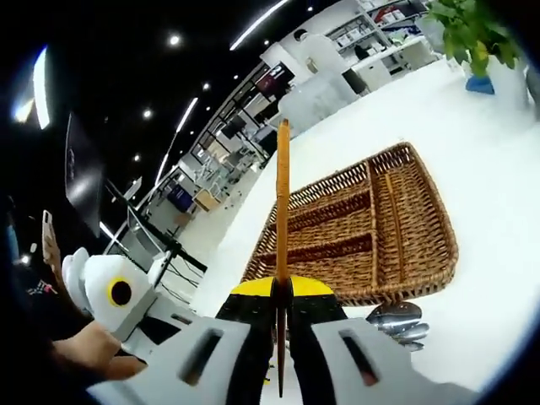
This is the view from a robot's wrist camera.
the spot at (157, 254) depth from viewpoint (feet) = 2.0
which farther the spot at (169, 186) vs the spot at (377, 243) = spot at (169, 186)
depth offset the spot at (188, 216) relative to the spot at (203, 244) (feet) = 7.8
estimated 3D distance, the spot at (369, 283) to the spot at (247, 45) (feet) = 17.4
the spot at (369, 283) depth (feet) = 0.7
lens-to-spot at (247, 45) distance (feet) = 11.1
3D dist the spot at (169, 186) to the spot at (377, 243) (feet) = 21.6
